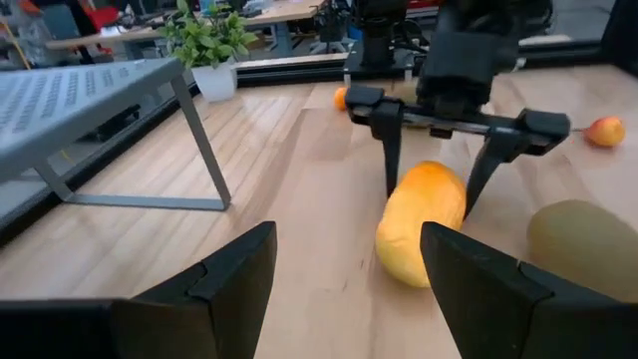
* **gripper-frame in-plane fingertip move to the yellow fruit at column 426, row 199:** 0.069 m to the right, 0.041 m down
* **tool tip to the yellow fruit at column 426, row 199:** 0.154 m
